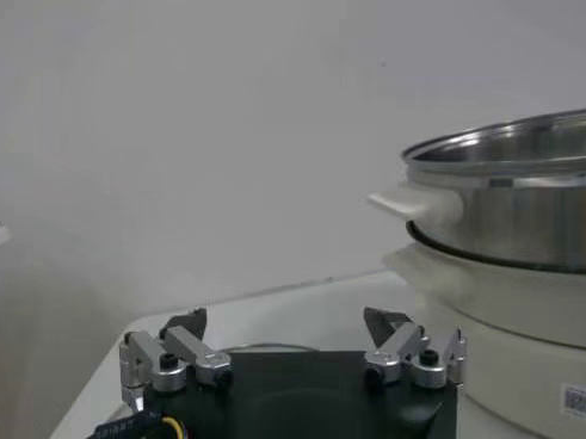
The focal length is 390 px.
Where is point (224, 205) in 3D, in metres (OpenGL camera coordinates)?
(-0.111, 0.022, -0.632)

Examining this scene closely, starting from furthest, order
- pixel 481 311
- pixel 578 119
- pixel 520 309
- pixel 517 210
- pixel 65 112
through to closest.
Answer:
pixel 65 112 → pixel 578 119 → pixel 481 311 → pixel 520 309 → pixel 517 210

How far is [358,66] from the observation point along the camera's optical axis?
1.945 ft

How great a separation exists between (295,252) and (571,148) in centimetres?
39.0

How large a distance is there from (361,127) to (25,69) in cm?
51.6

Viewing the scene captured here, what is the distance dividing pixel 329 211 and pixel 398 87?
0.705 ft

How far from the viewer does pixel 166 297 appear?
66.5cm

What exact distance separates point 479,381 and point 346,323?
0.21 metres

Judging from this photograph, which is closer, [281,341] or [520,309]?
[520,309]

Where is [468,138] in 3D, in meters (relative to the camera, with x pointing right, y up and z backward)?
(0.196, 0.090, -0.454)

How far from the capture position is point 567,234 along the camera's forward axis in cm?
24.9

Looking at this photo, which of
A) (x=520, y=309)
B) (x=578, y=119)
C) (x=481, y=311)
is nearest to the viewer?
(x=520, y=309)

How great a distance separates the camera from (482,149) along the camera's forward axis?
45.4 centimetres

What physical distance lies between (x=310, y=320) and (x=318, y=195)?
20.1cm

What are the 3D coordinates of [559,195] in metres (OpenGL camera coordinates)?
(0.159, 0.015, -0.244)

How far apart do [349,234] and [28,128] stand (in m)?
0.54

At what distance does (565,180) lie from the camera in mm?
240

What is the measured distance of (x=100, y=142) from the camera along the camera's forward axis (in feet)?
1.95

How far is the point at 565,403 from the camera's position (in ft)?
0.94

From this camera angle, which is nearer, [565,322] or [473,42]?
[565,322]

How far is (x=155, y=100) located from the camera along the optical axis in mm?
585

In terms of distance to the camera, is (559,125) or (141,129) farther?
(141,129)

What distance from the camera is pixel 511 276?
27.8 cm
